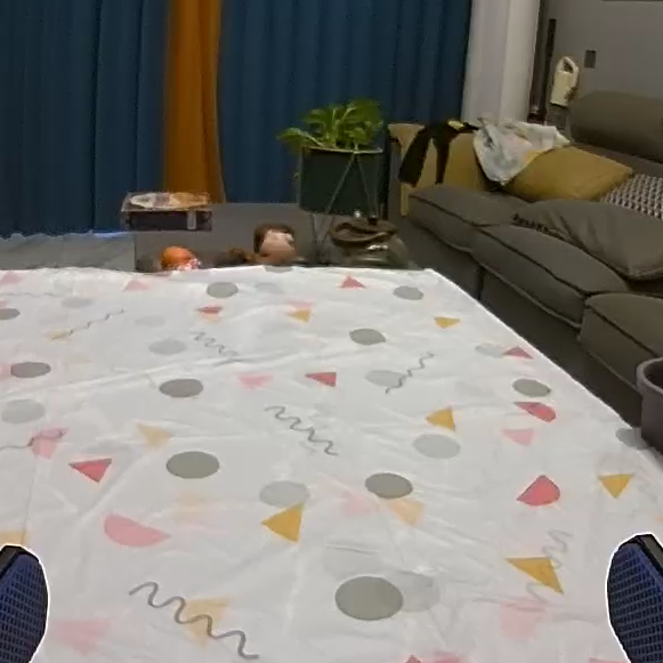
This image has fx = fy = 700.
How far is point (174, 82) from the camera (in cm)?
313.8
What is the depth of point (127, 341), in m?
0.592
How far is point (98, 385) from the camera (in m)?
0.510
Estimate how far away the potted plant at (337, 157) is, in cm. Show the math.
Physical size ≈ 19.2 cm
Edge pixels: (298, 157), (381, 157)
Apparent size = 381 - 298 = 83 px
Depth = focal length * physical size / apparent size = 700 * 19.2 / 83 = 161.9 cm
